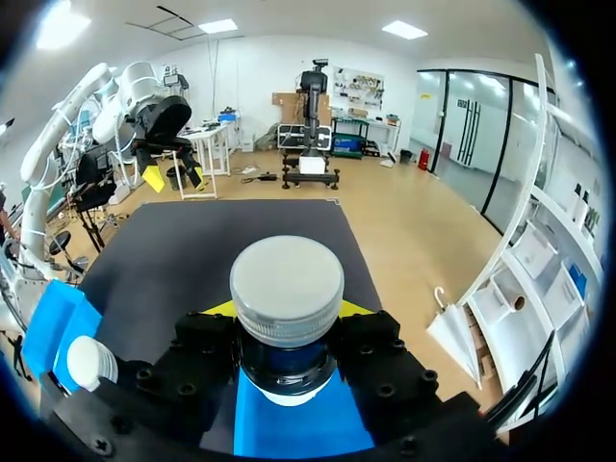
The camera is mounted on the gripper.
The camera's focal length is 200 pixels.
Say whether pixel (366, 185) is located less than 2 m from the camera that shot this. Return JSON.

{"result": false}

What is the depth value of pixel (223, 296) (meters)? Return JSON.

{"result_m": 0.330}

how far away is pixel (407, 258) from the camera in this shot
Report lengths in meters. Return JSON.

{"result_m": 1.513}

